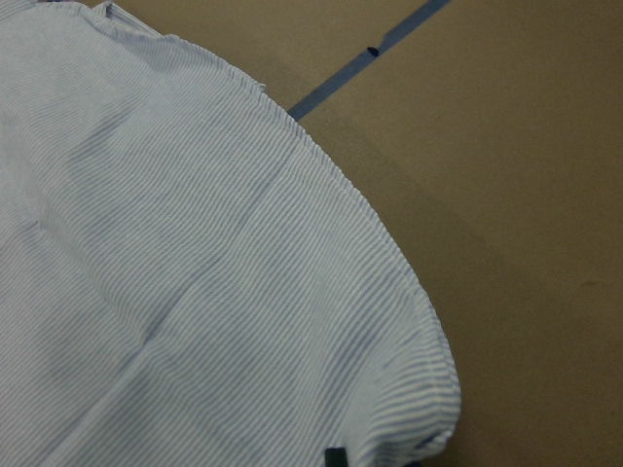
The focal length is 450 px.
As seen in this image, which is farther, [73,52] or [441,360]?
[73,52]

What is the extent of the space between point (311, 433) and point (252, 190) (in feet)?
0.376

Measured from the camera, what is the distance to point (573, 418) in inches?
6.72

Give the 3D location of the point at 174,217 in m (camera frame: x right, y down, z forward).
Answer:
(-0.070, -0.007, 0.230)

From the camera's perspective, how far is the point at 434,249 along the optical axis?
20.7 centimetres

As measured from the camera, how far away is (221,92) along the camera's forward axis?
0.247m

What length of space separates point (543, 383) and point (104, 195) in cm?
22.7

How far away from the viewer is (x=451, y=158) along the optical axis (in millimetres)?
223

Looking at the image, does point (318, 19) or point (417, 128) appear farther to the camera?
point (318, 19)

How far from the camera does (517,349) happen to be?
0.604 ft

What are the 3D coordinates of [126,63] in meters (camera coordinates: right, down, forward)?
(-0.116, -0.105, 0.280)

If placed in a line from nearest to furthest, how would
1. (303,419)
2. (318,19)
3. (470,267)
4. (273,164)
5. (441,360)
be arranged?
(441,360)
(303,419)
(470,267)
(273,164)
(318,19)

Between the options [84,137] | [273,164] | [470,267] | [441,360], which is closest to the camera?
[441,360]

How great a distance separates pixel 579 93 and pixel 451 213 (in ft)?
0.295

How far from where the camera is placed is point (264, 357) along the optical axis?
0.192m

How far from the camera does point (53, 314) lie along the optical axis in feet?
0.738

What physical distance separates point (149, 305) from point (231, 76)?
13.0 centimetres

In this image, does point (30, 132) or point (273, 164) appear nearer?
point (273, 164)

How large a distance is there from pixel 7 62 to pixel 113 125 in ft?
0.389

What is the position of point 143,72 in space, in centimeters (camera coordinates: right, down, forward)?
(-10.3, -9.7, 27.3)

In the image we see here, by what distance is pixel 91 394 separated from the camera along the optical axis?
0.662 feet

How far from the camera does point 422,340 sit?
160 mm

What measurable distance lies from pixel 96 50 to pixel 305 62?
0.455 feet
